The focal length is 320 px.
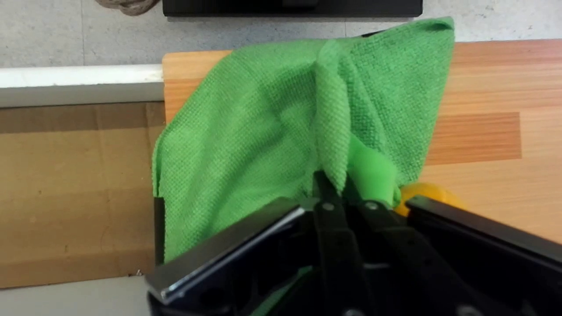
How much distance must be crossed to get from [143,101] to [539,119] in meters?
0.300

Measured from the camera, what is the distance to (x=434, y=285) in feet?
0.258

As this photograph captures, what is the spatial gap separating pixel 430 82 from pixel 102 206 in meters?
0.277

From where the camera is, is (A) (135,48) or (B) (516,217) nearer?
(B) (516,217)

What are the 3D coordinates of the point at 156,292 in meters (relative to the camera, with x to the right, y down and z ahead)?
(-0.032, 0.034, 0.082)

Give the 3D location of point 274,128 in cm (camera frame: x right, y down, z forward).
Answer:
(-0.4, -1.8, 18.8)

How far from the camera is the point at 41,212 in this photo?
278 mm

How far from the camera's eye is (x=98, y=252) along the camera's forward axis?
28.6 cm

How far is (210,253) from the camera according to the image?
9.8 cm

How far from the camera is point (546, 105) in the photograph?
0.723 ft

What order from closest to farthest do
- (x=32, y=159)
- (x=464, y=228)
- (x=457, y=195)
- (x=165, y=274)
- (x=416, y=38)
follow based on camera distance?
(x=165, y=274) → (x=464, y=228) → (x=416, y=38) → (x=457, y=195) → (x=32, y=159)

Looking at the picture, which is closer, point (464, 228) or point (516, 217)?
point (464, 228)

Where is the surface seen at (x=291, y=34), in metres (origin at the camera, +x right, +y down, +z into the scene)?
(0.025, -0.298, 0.771)

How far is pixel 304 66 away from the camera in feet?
0.594

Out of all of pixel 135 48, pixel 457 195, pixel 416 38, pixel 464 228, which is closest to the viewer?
pixel 464 228

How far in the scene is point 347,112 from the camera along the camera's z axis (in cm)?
16.3

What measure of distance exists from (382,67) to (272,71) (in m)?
0.061

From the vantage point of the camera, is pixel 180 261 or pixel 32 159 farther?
pixel 32 159

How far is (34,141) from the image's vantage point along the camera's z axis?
0.273 m

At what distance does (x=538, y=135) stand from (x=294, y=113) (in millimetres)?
170

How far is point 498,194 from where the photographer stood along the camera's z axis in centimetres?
21.5

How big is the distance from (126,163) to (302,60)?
189 millimetres

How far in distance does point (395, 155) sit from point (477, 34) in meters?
0.809
